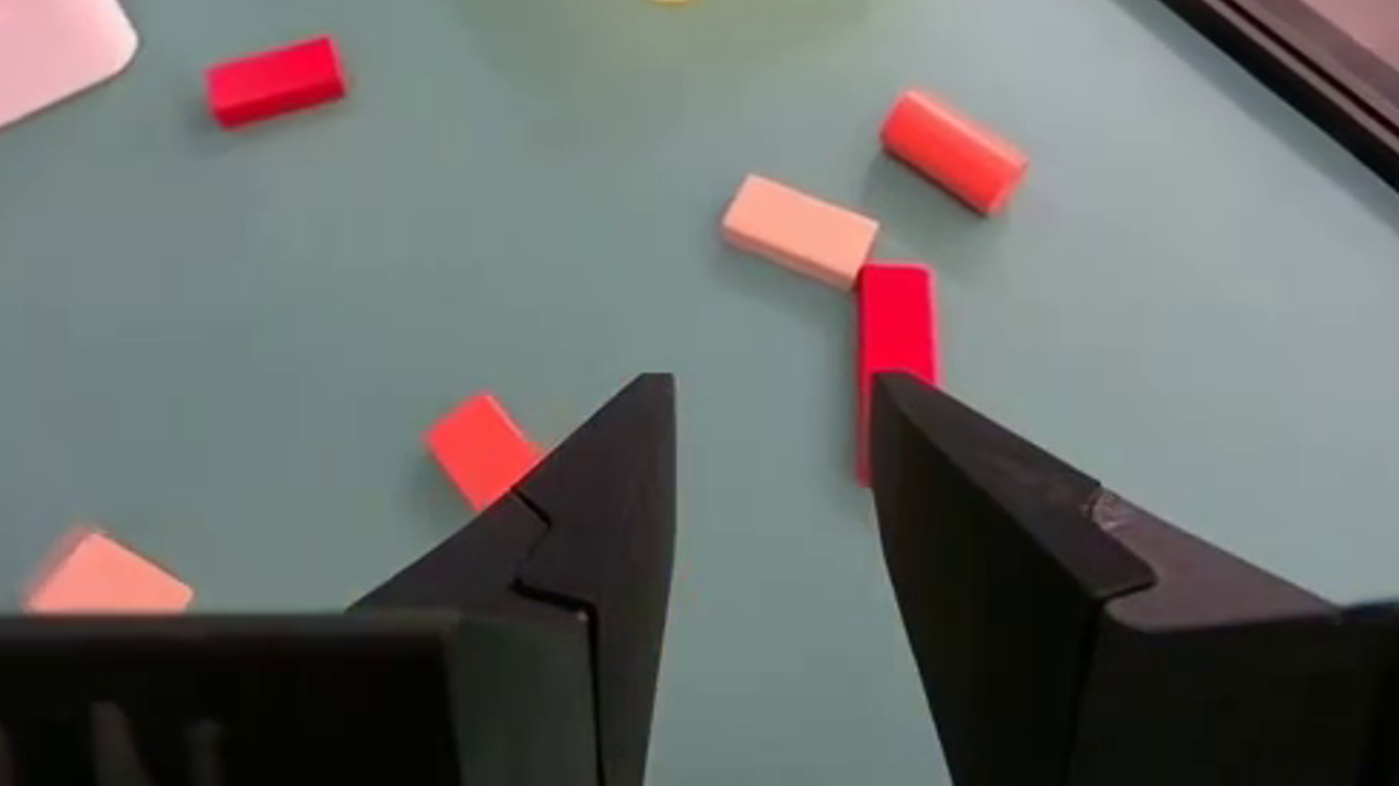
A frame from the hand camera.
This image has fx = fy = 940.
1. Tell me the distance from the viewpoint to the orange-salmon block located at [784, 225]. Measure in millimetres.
400mm
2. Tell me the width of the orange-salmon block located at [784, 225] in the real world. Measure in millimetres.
32mm
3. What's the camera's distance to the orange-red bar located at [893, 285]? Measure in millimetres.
384mm
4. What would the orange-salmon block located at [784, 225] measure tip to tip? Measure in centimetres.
6.1cm
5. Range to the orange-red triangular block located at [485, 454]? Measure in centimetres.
34.8cm
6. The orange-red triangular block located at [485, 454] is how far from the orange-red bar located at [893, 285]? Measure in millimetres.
174mm
